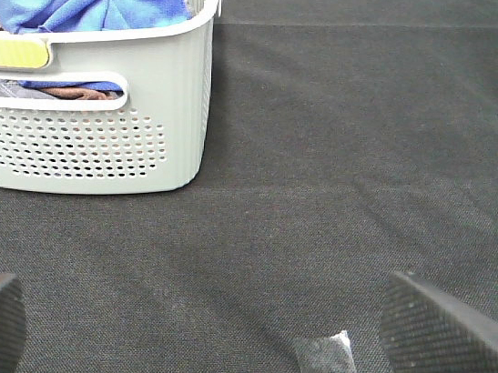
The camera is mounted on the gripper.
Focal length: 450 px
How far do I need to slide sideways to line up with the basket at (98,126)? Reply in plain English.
The sideways correction needed to align the end effector with the basket is 8.7cm to the left.

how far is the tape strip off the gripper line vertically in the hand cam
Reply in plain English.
Relative to where the jaws point in the wrist view, the tape strip is 18.8cm down.

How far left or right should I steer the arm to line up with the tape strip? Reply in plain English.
The side-to-side move that centers the gripper on the tape strip is 10.0cm to the right.

